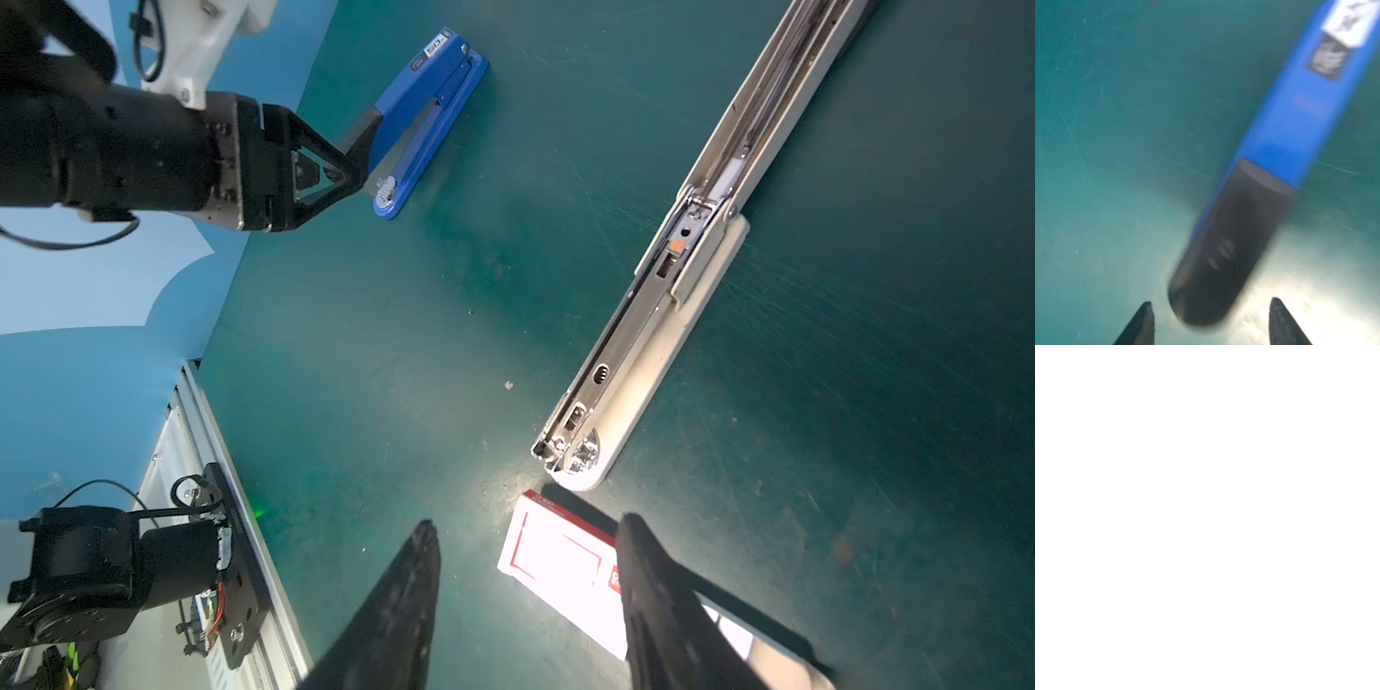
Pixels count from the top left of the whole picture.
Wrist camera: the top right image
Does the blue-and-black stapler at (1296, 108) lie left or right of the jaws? right
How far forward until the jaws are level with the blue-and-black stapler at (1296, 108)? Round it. 3 cm
